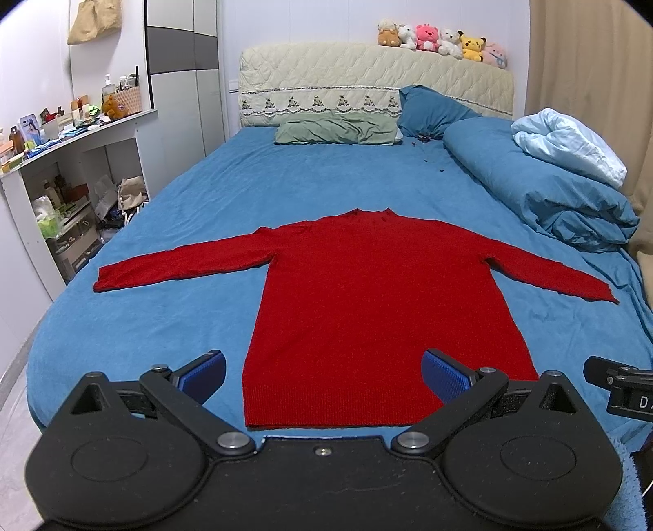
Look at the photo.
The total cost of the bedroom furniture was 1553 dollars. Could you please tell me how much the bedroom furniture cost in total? The bedroom furniture cost 1553 dollars in total.
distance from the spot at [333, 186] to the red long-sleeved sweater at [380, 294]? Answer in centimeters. Approx. 52.6 cm.
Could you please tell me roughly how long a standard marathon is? About 42.2 kilometres
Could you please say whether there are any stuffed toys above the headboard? Yes, there are.
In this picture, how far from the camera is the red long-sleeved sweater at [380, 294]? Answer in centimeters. Approx. 50.9 cm.
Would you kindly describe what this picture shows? A red garment with long sleeves is spread out on a bed with blue bedding, with black gripper jaws in the foreground and a cluttered white desk to the left.
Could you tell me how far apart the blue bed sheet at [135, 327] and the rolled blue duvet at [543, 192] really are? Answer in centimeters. Approx. 100.5 cm.
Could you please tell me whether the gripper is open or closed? The gripper is open, with its two jaws apart.
